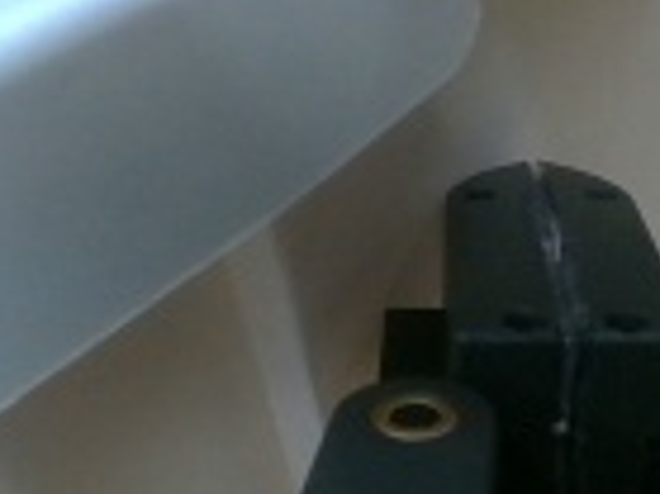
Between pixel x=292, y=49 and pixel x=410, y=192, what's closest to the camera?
pixel x=292, y=49
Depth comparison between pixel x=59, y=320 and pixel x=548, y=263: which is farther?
pixel x=548, y=263
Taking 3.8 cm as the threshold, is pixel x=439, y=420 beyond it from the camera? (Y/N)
Y
